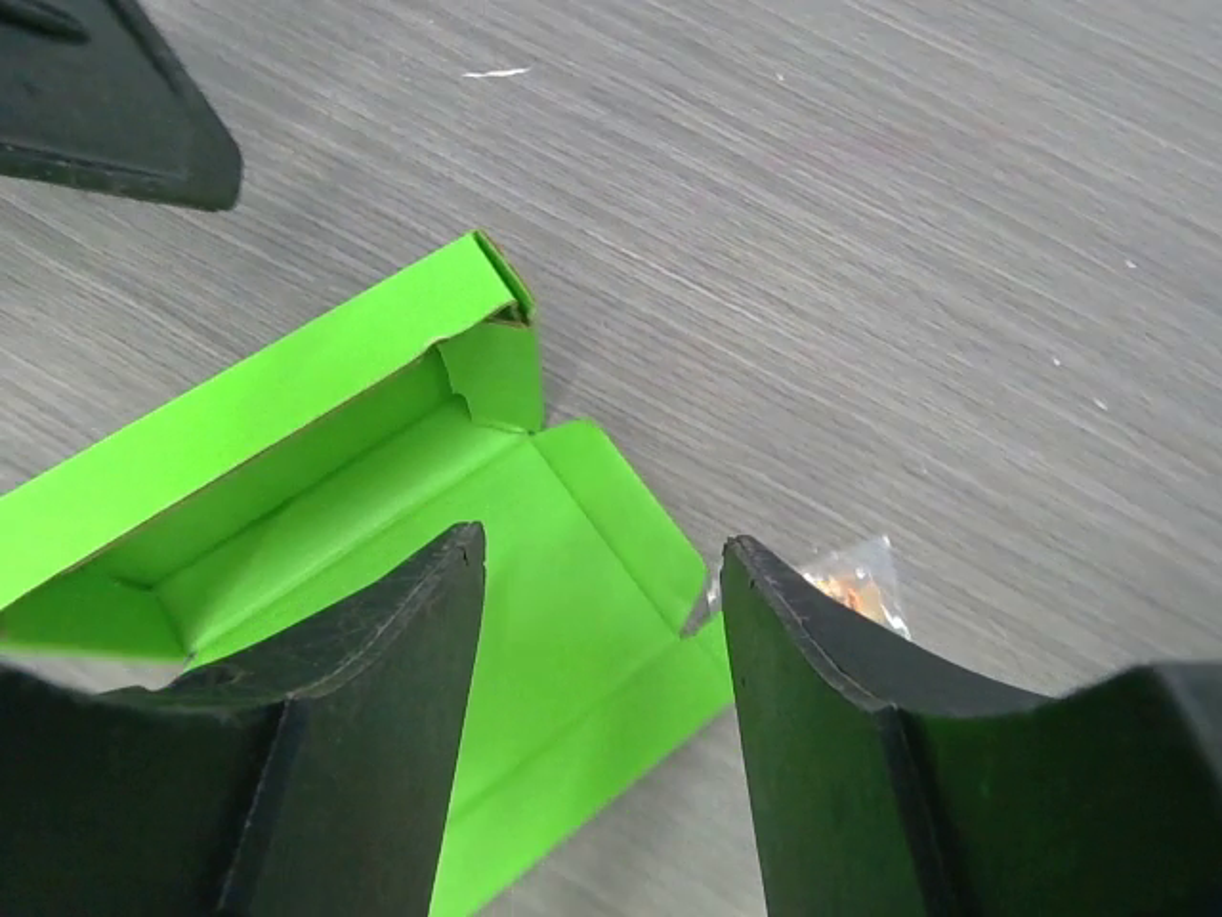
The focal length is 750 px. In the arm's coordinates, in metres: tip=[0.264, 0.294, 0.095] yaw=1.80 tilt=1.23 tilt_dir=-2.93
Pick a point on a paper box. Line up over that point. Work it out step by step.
Paper box: at (281, 486)
Where the gripper would land: (585, 610)
Offset right in the picture: about -0.089 m
Offset up in the picture: about 0.030 m
Picture right, in the arm's axes = (cos(yaw), sin(yaw)) = (cos(1.80), sin(1.80)) = (-0.227, 0.974)
Picture up, in the arm's axes = (-sin(yaw), cos(yaw)) = (-0.974, -0.227)
Move = offset right * picture right + offset up * picture up = -0.089 * (-0.227, 0.974) + 0.030 * (-0.974, -0.227) = (-0.009, -0.093) m
New position = tip + move = (0.264, 0.294) + (-0.009, -0.093) = (0.255, 0.201) m
Distance to move = sqrt((-0.009)^2 + (-0.093)^2) = 0.093 m
Lined up before the move (within 0.02 m)? 0.093 >= 0.02, so no
